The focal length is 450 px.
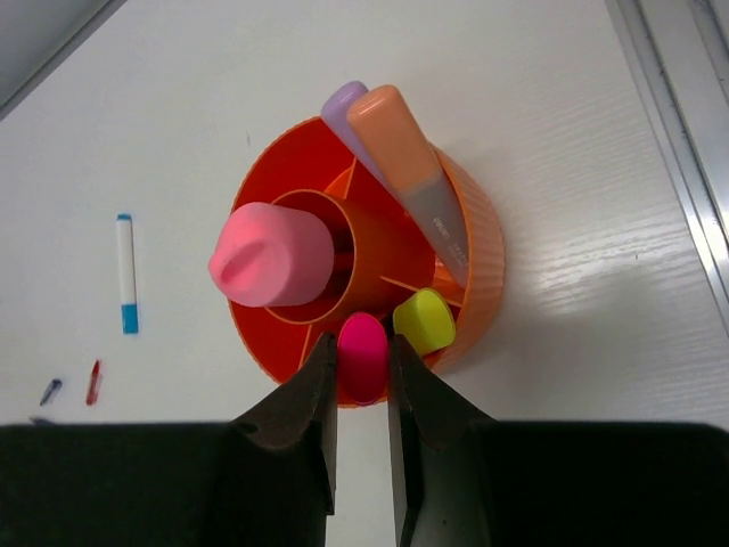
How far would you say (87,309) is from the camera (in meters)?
0.493

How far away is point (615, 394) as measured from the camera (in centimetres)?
24.7

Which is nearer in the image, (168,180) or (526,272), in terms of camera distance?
(526,272)

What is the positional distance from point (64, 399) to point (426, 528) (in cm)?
58.7

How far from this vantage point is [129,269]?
0.452m

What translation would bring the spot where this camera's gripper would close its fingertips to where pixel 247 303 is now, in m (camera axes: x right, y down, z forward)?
(-0.046, -0.012, 0.027)

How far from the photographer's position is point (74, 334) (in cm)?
50.4

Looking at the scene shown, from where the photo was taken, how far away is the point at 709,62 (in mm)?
240

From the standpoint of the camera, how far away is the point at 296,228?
0.172 m

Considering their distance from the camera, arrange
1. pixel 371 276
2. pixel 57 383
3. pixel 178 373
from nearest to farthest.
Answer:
1. pixel 371 276
2. pixel 178 373
3. pixel 57 383

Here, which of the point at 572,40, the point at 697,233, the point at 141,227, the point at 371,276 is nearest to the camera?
the point at 371,276

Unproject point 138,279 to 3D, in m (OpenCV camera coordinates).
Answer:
(-0.237, 0.001, 0.451)

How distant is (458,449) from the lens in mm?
42

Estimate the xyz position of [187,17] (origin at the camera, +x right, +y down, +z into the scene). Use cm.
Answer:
(-17.6, -24.8, 42.0)

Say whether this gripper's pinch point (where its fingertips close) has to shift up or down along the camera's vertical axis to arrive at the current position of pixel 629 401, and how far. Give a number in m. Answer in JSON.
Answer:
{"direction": "down", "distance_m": 0.046}

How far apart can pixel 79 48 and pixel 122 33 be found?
81mm

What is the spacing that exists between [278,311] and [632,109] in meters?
0.219

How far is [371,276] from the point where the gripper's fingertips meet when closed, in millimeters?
57

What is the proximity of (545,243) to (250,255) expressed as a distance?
0.179 m

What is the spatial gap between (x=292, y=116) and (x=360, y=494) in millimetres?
293

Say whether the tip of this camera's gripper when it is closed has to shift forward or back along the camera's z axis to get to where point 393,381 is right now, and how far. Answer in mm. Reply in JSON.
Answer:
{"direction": "back", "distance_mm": 39}

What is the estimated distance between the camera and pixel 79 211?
0.503 meters

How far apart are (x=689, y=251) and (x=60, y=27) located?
704 mm

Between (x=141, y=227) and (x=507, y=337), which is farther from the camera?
(x=141, y=227)

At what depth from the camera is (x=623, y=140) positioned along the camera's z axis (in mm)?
247

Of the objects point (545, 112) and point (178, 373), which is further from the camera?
point (178, 373)

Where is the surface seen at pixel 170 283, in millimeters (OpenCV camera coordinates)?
(-194, 4, 427)
